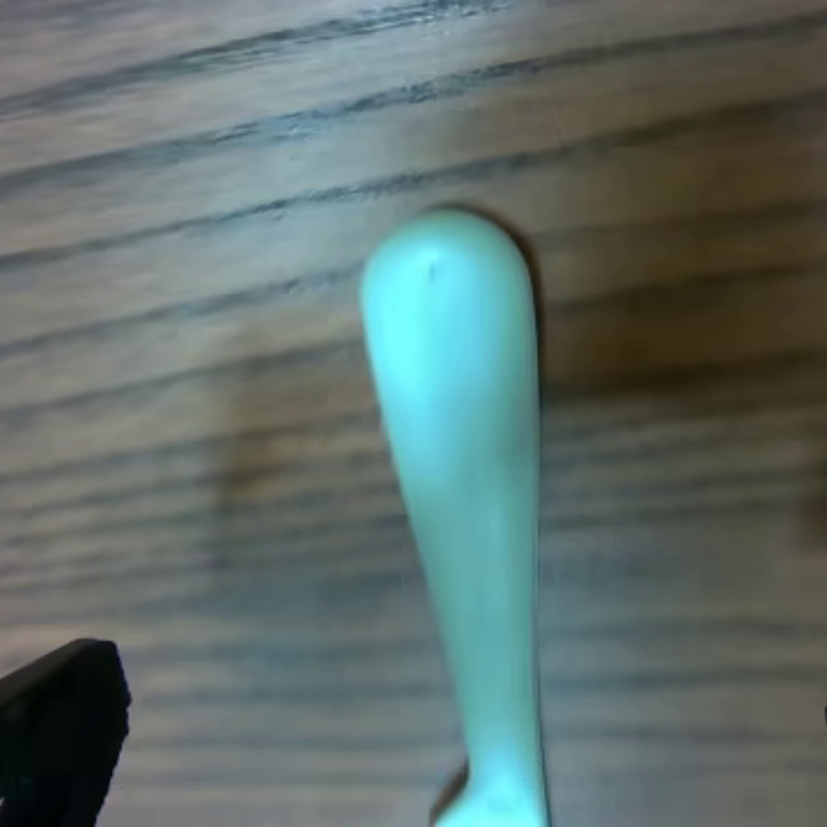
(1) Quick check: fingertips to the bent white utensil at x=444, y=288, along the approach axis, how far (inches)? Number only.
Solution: 0.9
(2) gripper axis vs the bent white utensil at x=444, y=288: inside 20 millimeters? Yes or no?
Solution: no
